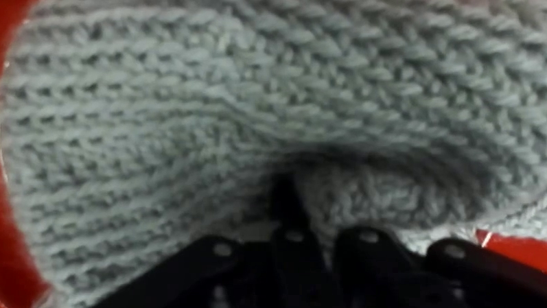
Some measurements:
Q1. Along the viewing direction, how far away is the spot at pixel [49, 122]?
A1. That's 13.9 centimeters.

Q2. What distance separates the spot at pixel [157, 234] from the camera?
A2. Depth: 15.0 centimeters.

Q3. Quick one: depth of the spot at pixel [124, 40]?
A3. I'd say 13.1 centimeters.

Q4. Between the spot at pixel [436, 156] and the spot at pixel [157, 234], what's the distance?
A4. Looks like 8.3 centimeters.

